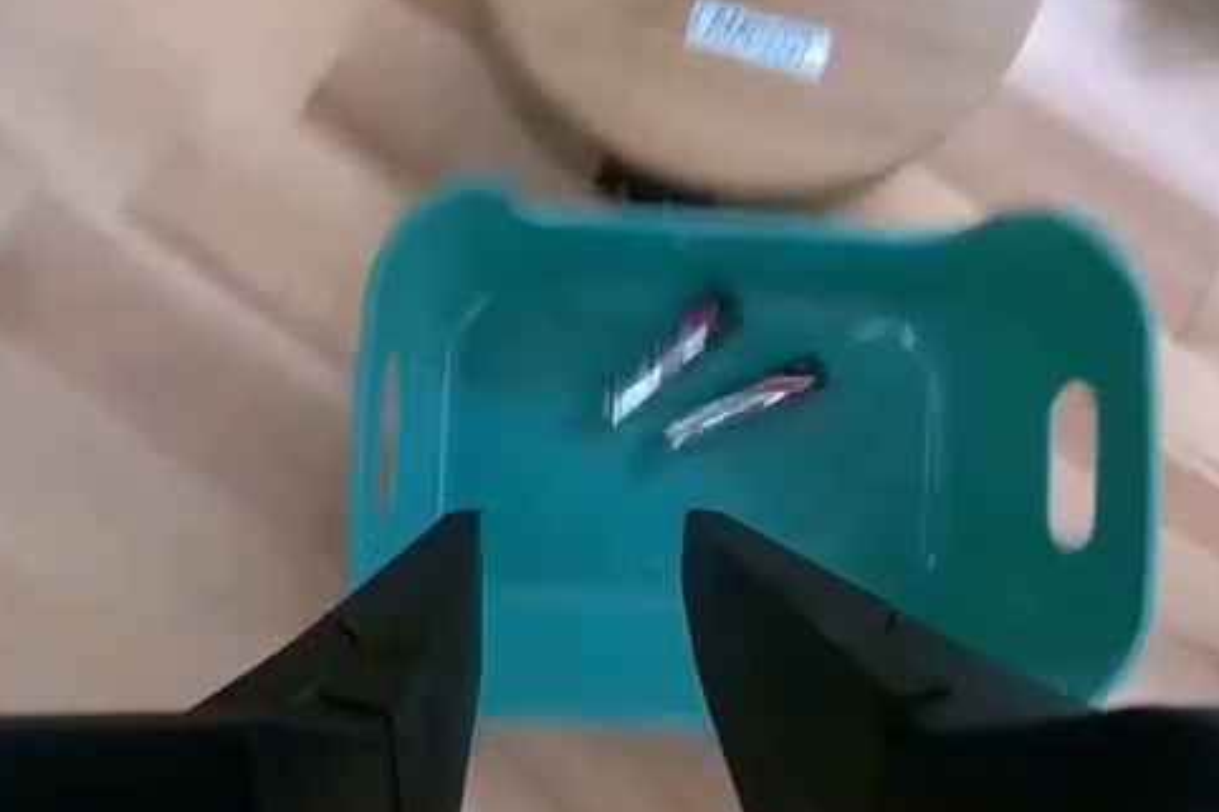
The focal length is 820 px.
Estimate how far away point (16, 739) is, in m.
0.03
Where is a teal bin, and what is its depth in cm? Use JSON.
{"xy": [527, 297], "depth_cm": 21.3}
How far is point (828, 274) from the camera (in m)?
0.20
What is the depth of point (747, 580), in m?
0.08
